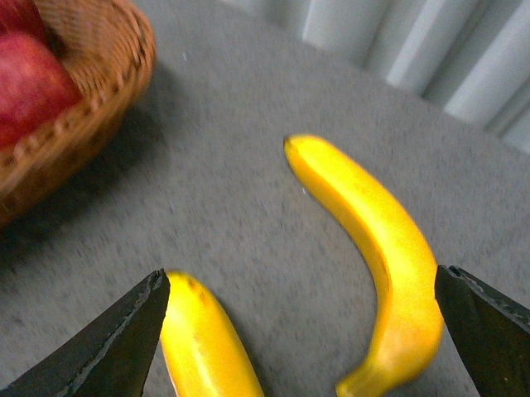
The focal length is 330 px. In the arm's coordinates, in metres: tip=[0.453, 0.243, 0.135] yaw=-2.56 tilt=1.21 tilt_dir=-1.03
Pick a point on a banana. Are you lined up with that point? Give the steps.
Banana: at (209, 364)
Spot straight below the gripper: (251, 365)
Gap right in the image ≈ -0.024 m
Gap up in the image ≈ -0.008 m
Image right, in the arm's axes = (cos(yaw), sin(yaw)) = (cos(-2.56), sin(-2.56)) = (-0.836, -0.549)
Image up, in the arm's axes = (-sin(yaw), cos(yaw)) = (0.549, -0.836)
Move = gap right · image right + gap up · image up = -0.024 · (-0.836, -0.549) + (-0.008) · (0.549, -0.836) = (0.016, 0.020) m
Target = tip + move = (0.453, 0.243) + (0.016, 0.020) = (0.469, 0.263) m
Distance to move = √(0.016² + 0.020²) = 0.026 m
Lined up (within 0.02 m)? 0.026 ≥ 0.02, so no
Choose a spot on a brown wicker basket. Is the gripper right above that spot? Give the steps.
Brown wicker basket: at (102, 37)
Spot straight below the gripper: (251, 365)
Gap right in the image ≈ -0.154 m
Gap up in the image ≈ 0.259 m
Image right, in the arm's axes = (cos(yaw), sin(yaw)) = (cos(-2.56), sin(-2.56)) = (-0.836, -0.549)
Image up, in the arm's axes = (-sin(yaw), cos(yaw)) = (0.549, -0.836)
Move = gap right · image right + gap up · image up = -0.154 · (-0.836, -0.549) + 0.259 · (0.549, -0.836) = (0.271, -0.132) m
Target = tip + move = (0.453, 0.243) + (0.271, -0.132) = (0.724, 0.111) m
Distance to move = √(0.271² + (-0.132)²) = 0.301 m
Lined up (within 0.02 m)? 0.301 ≥ 0.02, so no
